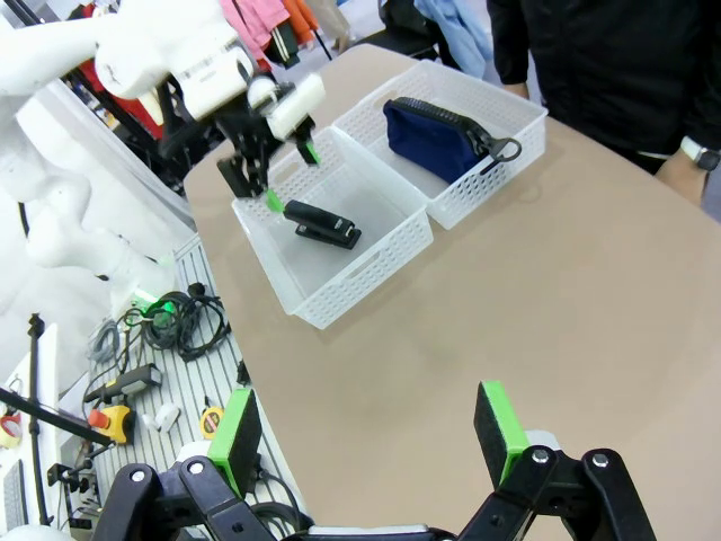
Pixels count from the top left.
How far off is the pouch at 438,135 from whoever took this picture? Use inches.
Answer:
~21.0 in
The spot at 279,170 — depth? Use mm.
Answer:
~661 mm
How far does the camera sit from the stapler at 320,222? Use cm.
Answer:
~58.3 cm
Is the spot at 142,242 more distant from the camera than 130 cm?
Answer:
Yes
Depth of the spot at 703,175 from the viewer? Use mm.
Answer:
~453 mm
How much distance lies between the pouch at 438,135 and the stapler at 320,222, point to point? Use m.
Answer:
~0.207 m
